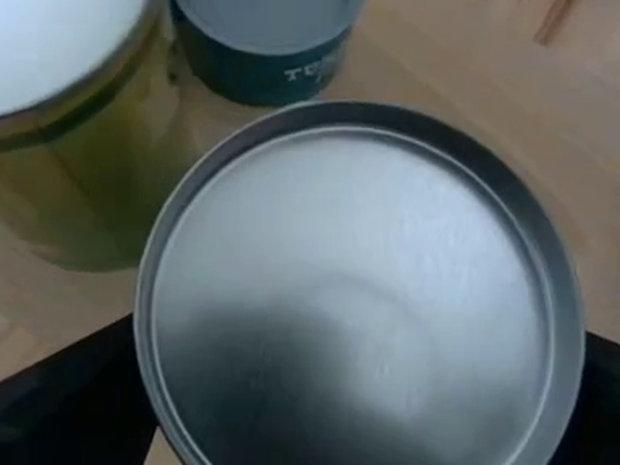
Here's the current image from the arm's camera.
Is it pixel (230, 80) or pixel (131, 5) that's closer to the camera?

Pixel (131, 5), it seems.

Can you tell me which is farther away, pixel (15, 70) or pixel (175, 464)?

My answer is pixel (175, 464).

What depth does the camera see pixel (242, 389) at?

Its depth is about 8.0 cm.

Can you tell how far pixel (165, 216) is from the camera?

That's 8.4 cm.

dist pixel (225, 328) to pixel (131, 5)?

The distance is about 5.7 cm.

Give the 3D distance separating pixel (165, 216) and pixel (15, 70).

It comes to 3.3 cm.

